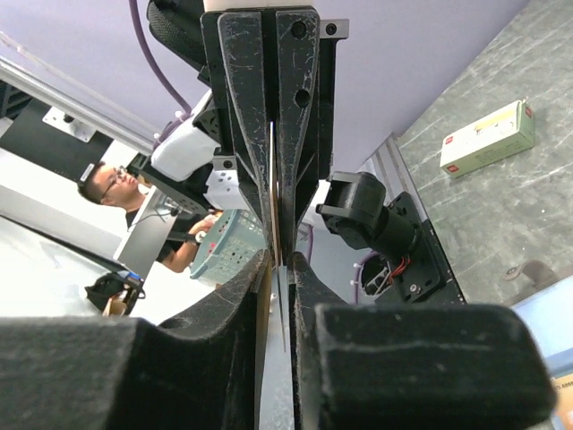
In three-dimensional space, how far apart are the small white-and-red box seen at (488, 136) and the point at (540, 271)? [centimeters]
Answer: About 19.0 cm
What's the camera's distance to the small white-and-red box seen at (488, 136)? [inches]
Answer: About 17.3 in
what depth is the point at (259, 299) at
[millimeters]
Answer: About 94 mm
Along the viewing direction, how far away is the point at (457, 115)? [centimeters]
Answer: About 57.4 cm
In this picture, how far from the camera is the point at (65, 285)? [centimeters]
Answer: About 277.3 cm
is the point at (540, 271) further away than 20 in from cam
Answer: Nope
